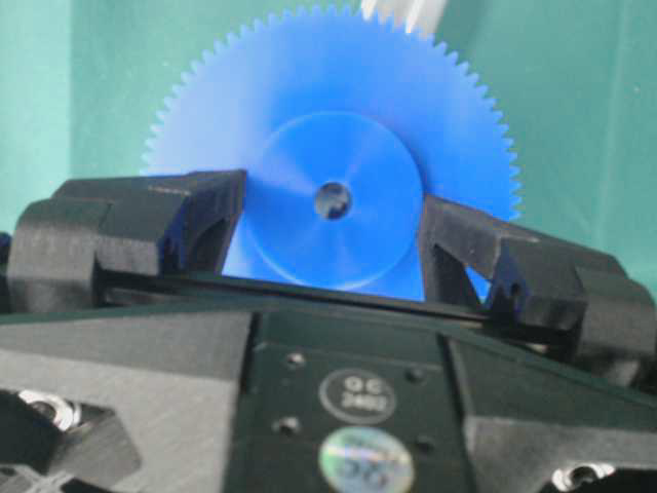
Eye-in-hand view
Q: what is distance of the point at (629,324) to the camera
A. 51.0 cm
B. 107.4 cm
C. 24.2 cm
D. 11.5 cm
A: D
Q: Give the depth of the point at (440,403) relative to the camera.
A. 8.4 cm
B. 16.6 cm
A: A
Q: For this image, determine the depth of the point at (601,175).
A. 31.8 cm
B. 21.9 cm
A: A
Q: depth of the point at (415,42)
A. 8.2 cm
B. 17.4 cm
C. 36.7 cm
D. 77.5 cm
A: B
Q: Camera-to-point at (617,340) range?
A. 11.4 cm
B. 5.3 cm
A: A
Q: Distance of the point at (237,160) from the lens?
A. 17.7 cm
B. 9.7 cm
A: A
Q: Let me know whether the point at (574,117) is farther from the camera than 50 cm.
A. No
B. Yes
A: A
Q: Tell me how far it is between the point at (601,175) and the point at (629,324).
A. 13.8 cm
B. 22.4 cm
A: B
